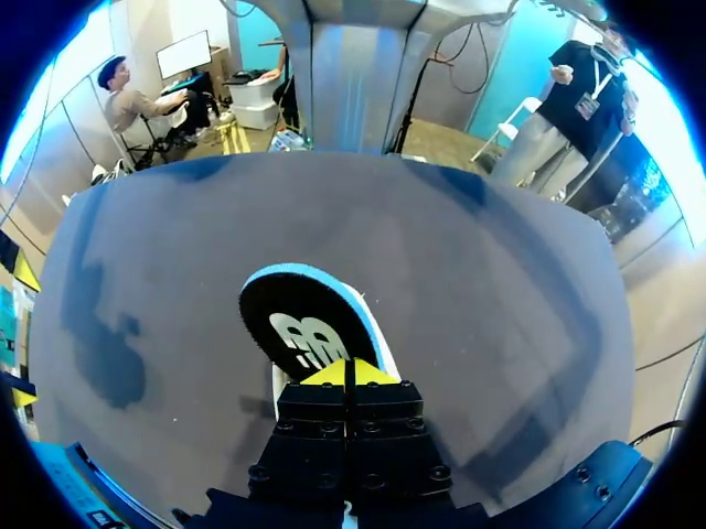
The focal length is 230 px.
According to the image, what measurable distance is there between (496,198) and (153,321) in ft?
1.76

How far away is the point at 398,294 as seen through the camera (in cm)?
24.2

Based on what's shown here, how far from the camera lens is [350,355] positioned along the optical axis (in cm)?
10.5

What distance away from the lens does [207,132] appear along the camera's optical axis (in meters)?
1.57

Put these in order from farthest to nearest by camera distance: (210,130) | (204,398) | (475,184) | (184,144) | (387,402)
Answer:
(210,130) → (184,144) → (475,184) → (204,398) → (387,402)

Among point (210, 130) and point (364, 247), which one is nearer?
point (364, 247)

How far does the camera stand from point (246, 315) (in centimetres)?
9.1

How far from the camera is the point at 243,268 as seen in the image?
0.24m

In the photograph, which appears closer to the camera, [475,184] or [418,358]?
[418,358]

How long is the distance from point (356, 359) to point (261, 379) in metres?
0.14

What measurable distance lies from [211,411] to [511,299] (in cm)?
37.2

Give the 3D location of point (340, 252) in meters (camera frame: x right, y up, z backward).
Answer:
(-0.012, 0.019, -0.259)

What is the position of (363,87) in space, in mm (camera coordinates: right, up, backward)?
(30, 448, -445)

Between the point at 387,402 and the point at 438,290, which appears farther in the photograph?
the point at 438,290

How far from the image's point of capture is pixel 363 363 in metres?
0.10

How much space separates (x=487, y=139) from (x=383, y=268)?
8.331 feet

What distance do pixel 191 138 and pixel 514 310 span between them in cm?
235.7

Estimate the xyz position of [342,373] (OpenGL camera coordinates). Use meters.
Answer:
(-0.004, -0.045, -0.094)

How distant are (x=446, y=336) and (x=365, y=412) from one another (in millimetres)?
185

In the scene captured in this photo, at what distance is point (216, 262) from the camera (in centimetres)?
24.1

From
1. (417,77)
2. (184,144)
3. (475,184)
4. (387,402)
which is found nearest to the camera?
(387,402)

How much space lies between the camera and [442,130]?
1.80 metres

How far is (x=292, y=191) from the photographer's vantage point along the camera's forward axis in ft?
0.97
